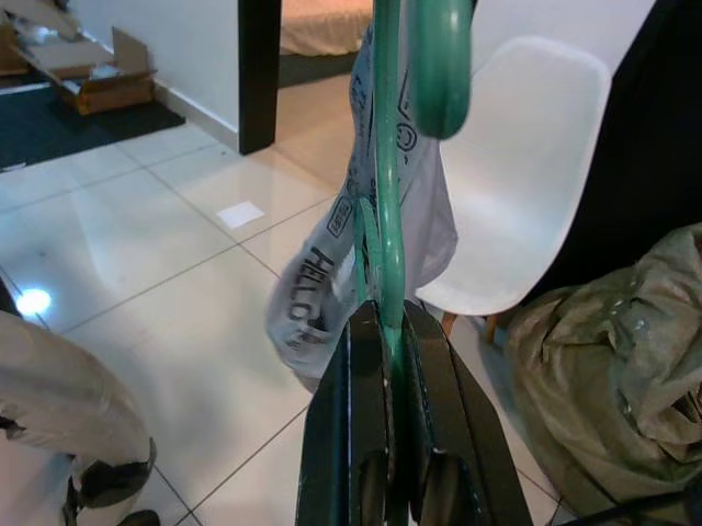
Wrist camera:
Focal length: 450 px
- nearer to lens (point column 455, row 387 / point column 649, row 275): Point column 455, row 387
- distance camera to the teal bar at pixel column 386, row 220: 93 mm
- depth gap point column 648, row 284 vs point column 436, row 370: 800 mm
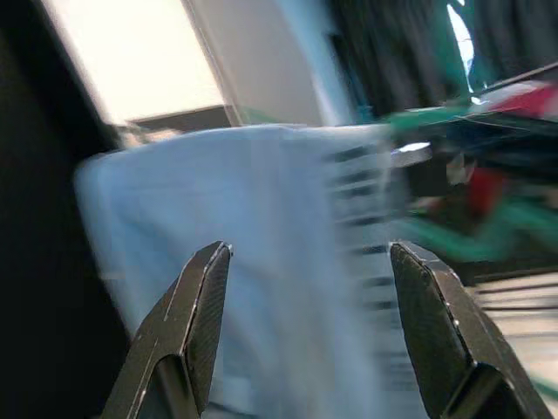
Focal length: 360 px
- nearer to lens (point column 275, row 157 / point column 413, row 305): Point column 413, row 305
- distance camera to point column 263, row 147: 170 mm
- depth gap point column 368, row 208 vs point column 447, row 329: 86 mm
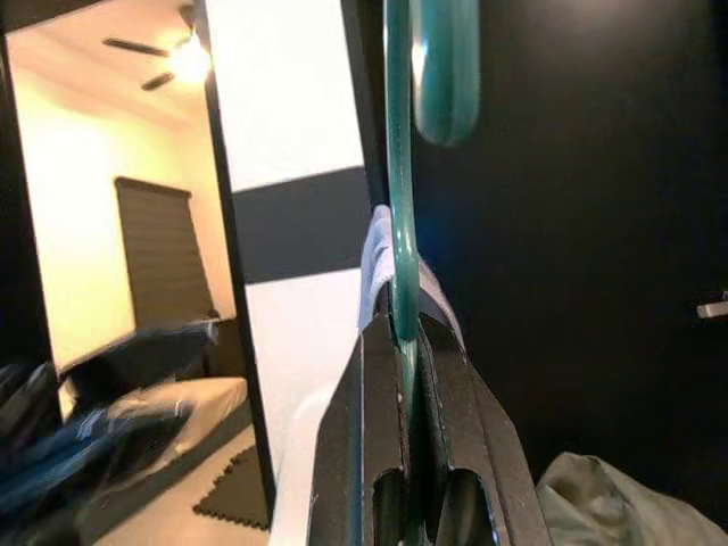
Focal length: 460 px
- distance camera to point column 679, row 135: 937 mm
